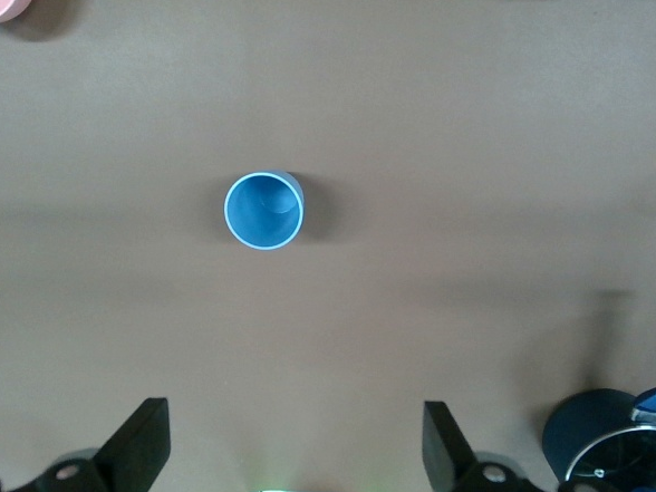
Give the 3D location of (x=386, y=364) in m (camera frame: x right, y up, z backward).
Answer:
(0.081, -0.164, -0.597)

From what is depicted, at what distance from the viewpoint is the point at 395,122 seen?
1.639ft

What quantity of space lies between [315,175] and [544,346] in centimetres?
38.5

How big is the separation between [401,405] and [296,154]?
381mm

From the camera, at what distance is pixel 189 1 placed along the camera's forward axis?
18.47 inches

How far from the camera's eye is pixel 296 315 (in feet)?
1.898

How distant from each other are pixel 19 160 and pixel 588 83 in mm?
675

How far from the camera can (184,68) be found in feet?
1.607

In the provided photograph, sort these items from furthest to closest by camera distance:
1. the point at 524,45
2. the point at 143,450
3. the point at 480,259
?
the point at 480,259
the point at 524,45
the point at 143,450

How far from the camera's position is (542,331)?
0.573 metres

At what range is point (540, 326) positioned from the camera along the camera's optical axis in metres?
0.571

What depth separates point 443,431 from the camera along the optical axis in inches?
4.89

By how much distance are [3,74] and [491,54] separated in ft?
1.818

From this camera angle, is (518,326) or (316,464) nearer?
(518,326)

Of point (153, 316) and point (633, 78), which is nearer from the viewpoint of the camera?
point (633, 78)

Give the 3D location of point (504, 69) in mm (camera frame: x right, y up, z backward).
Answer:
(196, 195, -479)

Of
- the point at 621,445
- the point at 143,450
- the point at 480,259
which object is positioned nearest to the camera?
the point at 143,450

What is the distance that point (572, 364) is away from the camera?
23.09 inches

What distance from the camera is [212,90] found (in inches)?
19.52

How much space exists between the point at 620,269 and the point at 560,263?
7.8 cm

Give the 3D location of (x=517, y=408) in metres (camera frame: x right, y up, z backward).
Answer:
(0.272, -0.234, -0.612)

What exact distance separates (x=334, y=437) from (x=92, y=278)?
0.411 metres

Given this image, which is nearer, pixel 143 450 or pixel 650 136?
pixel 143 450
